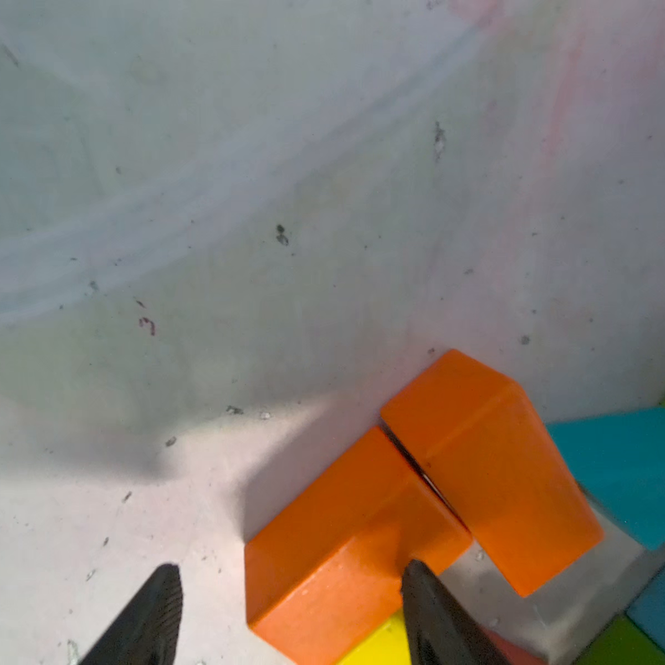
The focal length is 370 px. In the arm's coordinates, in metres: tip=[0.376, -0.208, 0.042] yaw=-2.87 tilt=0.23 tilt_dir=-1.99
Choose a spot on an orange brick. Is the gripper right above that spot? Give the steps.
Orange brick: pixel (366, 520)
Where the gripper would land: (280, 488)
Gap right in the picture: about 0.020 m
Gap up in the picture: about 0.008 m, after correcting for the viewing angle (in raw pixels, the point is below the landing spot)
Picture right, in the arm's axes = (cos(yaw), sin(yaw)) = (cos(-2.87), sin(-2.87)) = (-0.963, -0.268)
Picture up, in the arm's axes = (-sin(yaw), cos(yaw)) = (0.268, -0.963)
Move = gap right * picture right + gap up * picture up = 0.020 * (-0.963, -0.268) + 0.008 * (0.268, -0.963) = (-0.017, -0.013) m
New position = tip + move = (0.376, -0.208) + (-0.017, -0.013) = (0.359, -0.221) m
Length of the move = sqrt((-0.017)^2 + (-0.013)^2) = 0.021 m
Lined up (within 0.02 m)? 0.021 >= 0.02, so no
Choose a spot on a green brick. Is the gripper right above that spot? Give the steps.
Green brick: pixel (629, 638)
Where the gripper would land: (280, 488)
Gap right in the picture: about 0.148 m
Gap up in the picture: about -0.081 m
Picture right, in the arm's axes = (cos(yaw), sin(yaw)) = (cos(-2.87), sin(-2.87)) = (-0.963, -0.268)
Picture up, in the arm's axes = (-sin(yaw), cos(yaw)) = (0.268, -0.963)
Move = gap right * picture right + gap up * picture up = 0.148 * (-0.963, -0.268) + (-0.081) * (0.268, -0.963) = (-0.164, 0.038) m
New position = tip + move = (0.376, -0.208) + (-0.164, 0.038) = (0.212, -0.170) m
Length of the move = sqrt((-0.164)^2 + 0.038^2) = 0.168 m
Lined up (within 0.02 m)? 0.168 >= 0.02, so no
